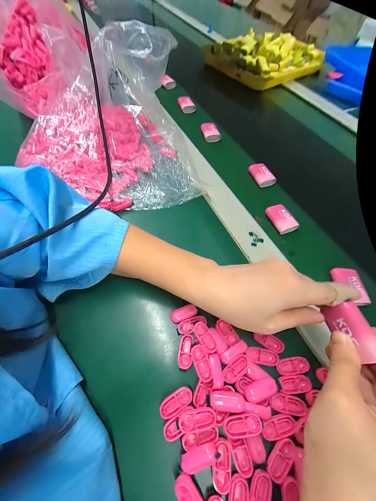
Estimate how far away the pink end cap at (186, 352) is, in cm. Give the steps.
Opposite edges: (187, 334), (184, 370)
Real size ≈ 4.0 cm
Size in pixels = sqrt((187 - 184)^2 + (370 - 334)^2) = 36 px
Focal length ≈ 190 px
Distance = focal length * real size / size in pixels = 190 * 4.0 / 36 = 21.1 cm
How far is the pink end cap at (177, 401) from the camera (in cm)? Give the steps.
Opposite edges: (160, 416), (190, 389)
Real size ≈ 3.9 cm
Size in pixels = sqrt((190 - 160)^2 + (416 - 389)^2) = 40 px
Distance = focal length * real size / size in pixels = 190 * 3.9 / 40 = 18.5 cm
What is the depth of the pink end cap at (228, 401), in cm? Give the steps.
Opposite edges: (209, 399), (245, 403)
Real size ≈ 3.5 cm
Size in pixels = sqrt((245 - 209)^2 + (403 - 399)^2) = 36 px
Distance = focal length * real size / size in pixels = 190 * 3.5 / 36 = 18.5 cm
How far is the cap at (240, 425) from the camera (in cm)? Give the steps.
Opposite edges: (223, 429), (262, 423)
Real size ≈ 3.6 cm
Size in pixels = sqrt((262 - 223)^2 + (429 - 423)^2) = 39 px
Distance = focal length * real size / size in pixels = 190 * 3.6 / 39 = 17.5 cm
